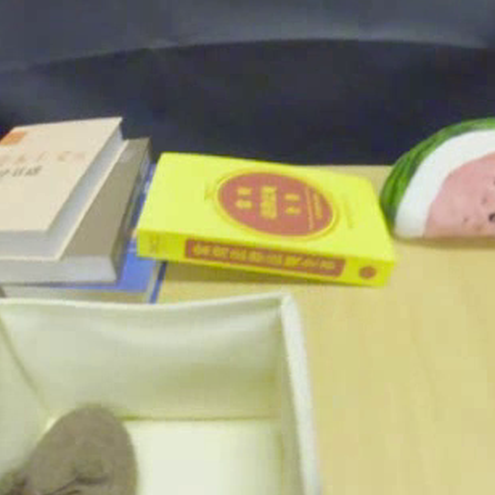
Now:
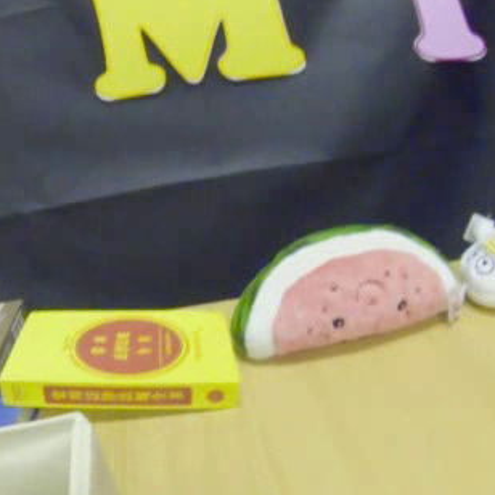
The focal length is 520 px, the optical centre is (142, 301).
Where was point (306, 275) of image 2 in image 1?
[470, 163]
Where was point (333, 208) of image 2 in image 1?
[478, 95]
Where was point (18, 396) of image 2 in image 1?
[155, 247]
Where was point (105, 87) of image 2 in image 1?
out of view
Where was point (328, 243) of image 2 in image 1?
[493, 134]
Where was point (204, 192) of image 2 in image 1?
[353, 54]
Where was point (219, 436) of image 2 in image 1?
[368, 316]
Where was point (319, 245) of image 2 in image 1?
[483, 134]
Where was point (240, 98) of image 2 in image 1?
out of view
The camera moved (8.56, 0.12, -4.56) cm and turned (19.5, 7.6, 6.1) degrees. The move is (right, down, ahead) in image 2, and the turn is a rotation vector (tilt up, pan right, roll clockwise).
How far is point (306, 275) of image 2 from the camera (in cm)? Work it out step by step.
Same point in image 1: (470, 163)
Lens distortion: too large to triangulate
Estimated depth ~ 59.7 cm
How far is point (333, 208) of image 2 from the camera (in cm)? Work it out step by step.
Same point in image 1: (478, 95)
Lens distortion: too large to triangulate
Estimated depth ~ 85.9 cm
